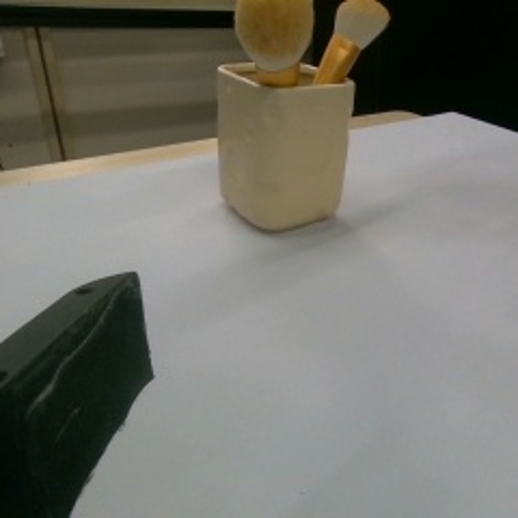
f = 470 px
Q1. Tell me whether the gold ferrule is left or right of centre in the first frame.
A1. right

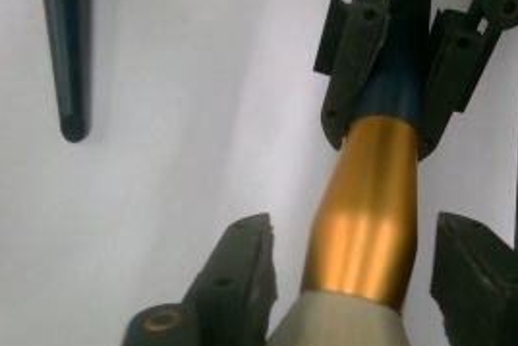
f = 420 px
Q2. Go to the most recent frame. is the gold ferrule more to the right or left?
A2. right

